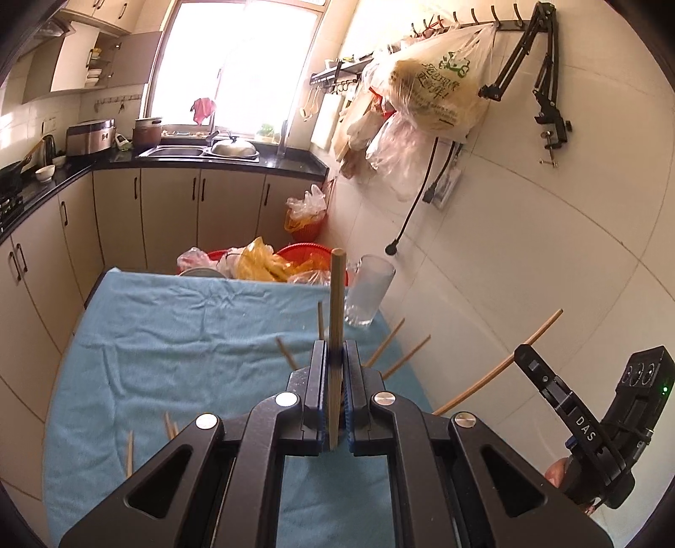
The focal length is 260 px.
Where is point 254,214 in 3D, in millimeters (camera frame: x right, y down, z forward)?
(-468, -384, 1419)

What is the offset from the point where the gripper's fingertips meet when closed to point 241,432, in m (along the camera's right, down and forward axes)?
(-0.028, 0.011, -0.065)

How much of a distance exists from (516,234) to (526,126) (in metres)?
0.236

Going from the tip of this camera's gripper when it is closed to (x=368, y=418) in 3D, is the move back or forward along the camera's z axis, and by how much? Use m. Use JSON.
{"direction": "back", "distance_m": 0.056}

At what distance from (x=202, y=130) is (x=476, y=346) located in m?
2.045

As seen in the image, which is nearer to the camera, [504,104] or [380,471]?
[380,471]

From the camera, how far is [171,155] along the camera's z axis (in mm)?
1139

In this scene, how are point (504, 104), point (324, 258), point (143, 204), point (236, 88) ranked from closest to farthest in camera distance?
point (504, 104)
point (324, 258)
point (143, 204)
point (236, 88)

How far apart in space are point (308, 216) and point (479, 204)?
0.912 m

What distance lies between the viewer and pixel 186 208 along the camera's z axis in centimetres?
125.5

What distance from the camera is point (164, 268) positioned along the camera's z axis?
1.417 metres

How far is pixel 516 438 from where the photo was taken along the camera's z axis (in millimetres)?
355

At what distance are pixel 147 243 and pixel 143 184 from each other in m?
0.376

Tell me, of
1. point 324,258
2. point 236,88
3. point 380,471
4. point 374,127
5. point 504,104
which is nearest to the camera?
point 380,471

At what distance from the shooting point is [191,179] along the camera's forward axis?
1.173m

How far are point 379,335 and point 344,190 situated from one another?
0.814m

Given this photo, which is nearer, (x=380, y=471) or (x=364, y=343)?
(x=380, y=471)

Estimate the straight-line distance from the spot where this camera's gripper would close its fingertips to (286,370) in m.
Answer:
0.345

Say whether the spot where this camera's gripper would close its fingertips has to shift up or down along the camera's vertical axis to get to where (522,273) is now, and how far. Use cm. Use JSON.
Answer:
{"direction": "up", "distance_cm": 5.0}

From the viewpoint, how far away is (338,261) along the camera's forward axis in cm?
10.4

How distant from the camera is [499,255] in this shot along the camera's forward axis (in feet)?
1.501

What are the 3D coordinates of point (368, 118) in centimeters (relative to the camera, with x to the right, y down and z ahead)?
(12.0, -59.5, 80.9)

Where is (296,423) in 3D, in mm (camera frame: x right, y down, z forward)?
(-12, 45, 73)

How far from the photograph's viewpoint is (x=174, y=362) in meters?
0.369

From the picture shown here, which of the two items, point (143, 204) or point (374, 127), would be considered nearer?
point (374, 127)

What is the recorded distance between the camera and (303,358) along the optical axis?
18.59 inches

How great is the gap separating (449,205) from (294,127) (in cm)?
147.2
